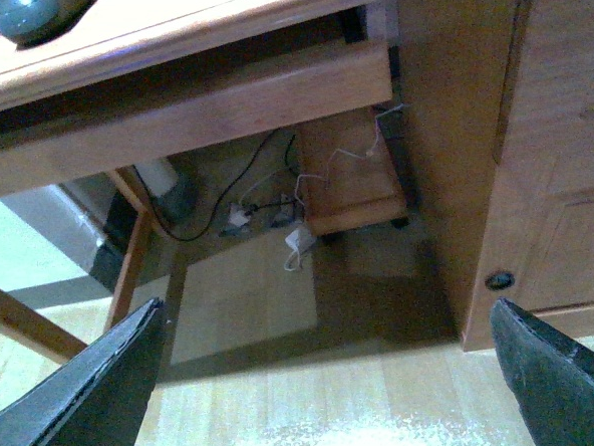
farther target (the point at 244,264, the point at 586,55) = the point at 244,264
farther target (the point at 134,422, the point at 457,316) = the point at 457,316
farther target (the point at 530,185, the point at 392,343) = the point at 392,343
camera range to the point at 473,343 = 77 cm
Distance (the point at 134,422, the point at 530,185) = 46 cm
